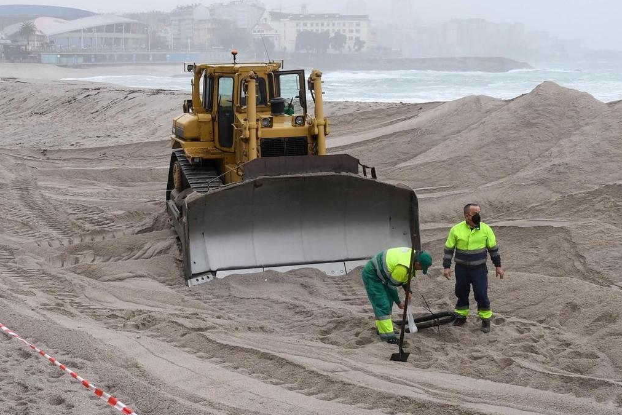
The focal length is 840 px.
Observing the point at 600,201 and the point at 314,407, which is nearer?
the point at 314,407

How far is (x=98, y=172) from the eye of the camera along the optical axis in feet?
55.4

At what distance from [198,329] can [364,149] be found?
28.5 feet

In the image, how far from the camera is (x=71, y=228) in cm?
1250

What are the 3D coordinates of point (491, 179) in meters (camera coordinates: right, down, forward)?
(2.78, -0.43, 13.28)

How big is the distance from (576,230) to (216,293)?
4.54 metres

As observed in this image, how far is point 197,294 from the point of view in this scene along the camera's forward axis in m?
8.89

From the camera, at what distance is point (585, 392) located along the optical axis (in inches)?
253

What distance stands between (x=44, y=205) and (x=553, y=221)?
26.9 ft

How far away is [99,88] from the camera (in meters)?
31.1

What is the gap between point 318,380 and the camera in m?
6.51

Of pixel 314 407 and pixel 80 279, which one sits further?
pixel 80 279

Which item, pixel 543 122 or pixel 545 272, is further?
pixel 543 122

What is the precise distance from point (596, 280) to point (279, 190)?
142 inches

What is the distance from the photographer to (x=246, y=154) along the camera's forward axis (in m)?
10.3

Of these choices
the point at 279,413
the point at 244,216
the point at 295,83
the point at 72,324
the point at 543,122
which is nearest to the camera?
the point at 279,413

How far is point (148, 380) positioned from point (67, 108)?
23.3 m

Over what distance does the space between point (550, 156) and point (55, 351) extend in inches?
345

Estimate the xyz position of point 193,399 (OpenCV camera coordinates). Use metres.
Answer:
(-0.86, 1.40, 6.07)

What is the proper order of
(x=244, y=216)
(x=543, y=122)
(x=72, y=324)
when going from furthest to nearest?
(x=543, y=122), (x=244, y=216), (x=72, y=324)

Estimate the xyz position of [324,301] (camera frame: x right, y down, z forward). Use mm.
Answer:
(130, 971, 8676)

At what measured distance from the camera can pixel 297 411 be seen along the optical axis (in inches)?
232

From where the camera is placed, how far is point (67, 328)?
7531 mm
